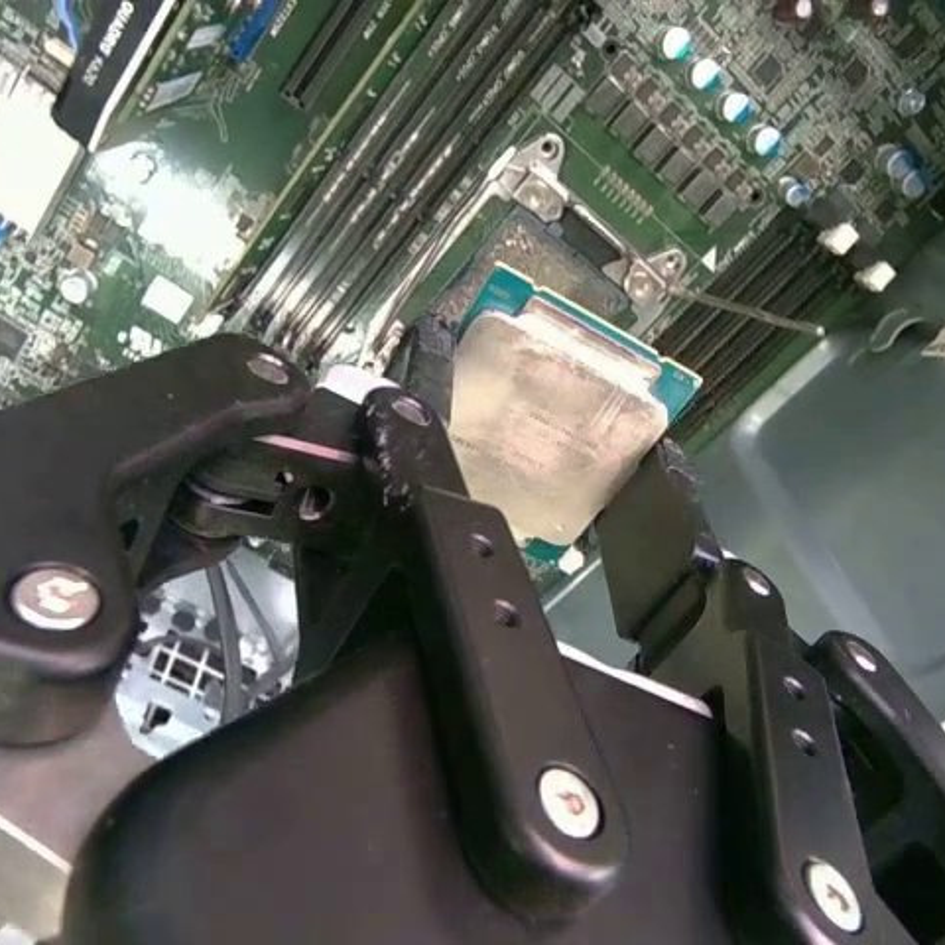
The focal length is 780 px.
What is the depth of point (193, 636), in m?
0.332
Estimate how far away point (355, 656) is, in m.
0.076
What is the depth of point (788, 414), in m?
0.280
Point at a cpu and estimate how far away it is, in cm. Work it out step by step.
Pixel: (554, 414)
Edge pixels: (454, 363), (629, 473)
Apparent size = √((629 - 454)² + (473 - 363)²) = 207 px
Real size ≈ 4.0 cm
Distance = focal length · real size / apparent size = 780 · 4.0 / 207 = 15.1 cm
